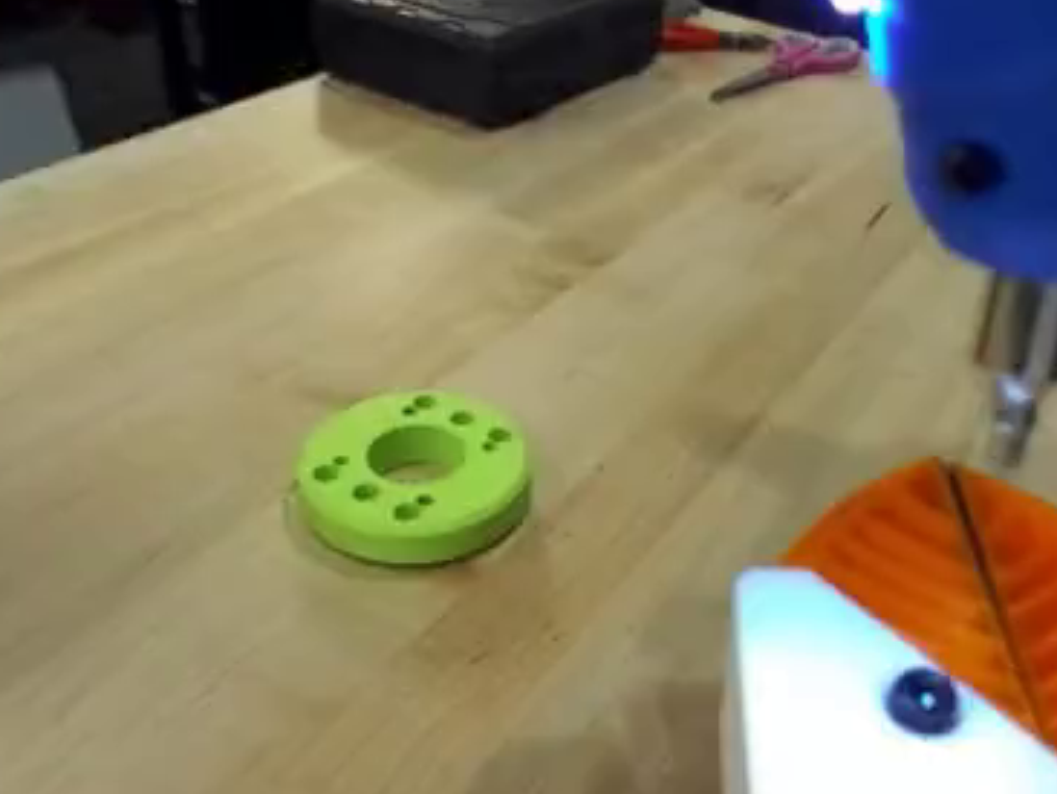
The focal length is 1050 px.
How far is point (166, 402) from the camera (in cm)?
44.9
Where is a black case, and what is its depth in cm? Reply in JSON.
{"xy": [480, 41], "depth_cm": 68.9}
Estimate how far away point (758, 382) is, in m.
0.51
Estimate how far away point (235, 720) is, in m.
0.33
